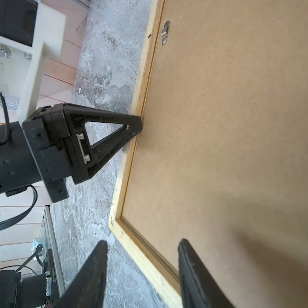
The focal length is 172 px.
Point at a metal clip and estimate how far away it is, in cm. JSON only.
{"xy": [165, 33], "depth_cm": 18.9}
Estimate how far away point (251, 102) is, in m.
0.104
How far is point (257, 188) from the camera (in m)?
0.098
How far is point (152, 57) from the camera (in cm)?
20.4
